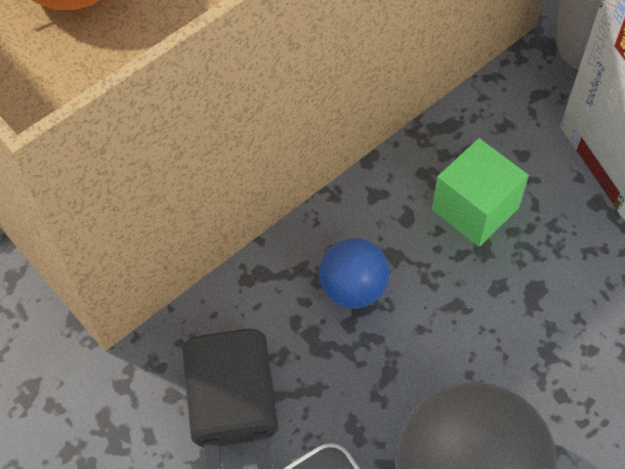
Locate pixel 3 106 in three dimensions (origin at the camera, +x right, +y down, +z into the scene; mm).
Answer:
(-167, -69, 575)

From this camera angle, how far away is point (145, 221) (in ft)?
1.478

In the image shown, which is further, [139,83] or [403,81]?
[403,81]

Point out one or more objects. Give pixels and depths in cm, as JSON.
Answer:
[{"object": "block", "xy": [479, 191], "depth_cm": 51.1}]

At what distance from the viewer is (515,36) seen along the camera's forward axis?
59.0 centimetres

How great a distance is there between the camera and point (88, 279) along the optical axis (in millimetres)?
451

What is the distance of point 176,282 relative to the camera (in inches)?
20.06

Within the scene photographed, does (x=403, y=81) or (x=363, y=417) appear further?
(x=403, y=81)

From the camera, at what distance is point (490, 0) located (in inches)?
21.13

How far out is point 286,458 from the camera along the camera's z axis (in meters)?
0.480

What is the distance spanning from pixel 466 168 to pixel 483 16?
8.5 centimetres

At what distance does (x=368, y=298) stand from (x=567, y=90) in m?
0.177

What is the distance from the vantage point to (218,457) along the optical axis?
1.533ft

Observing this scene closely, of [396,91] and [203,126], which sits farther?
[396,91]

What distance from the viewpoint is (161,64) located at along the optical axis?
1.256ft

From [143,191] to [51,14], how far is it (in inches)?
8.65

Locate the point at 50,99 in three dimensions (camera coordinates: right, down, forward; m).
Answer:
(-0.142, -0.073, 0.577)

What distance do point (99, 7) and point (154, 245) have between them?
0.200m
